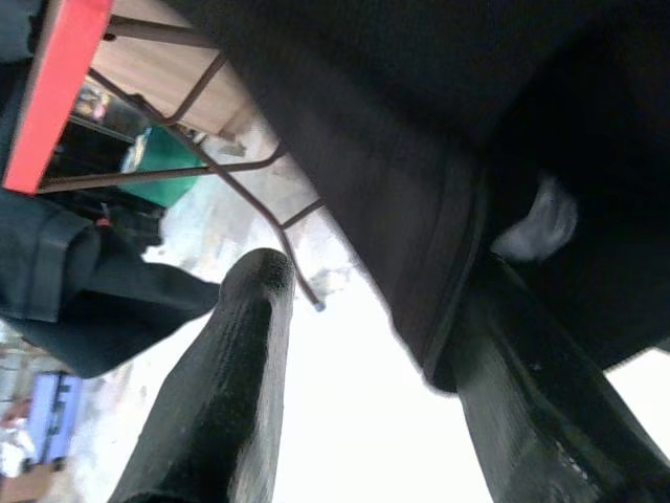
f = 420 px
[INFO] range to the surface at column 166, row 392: 6.4 cm
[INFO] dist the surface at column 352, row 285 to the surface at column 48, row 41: 75.3 cm
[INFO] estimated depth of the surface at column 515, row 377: 6.2 cm
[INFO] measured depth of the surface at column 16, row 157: 31.3 cm
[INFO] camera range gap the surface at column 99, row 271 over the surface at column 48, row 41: 23.4 cm
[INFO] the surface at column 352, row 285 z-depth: 93.6 cm
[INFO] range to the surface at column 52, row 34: 23.0 cm
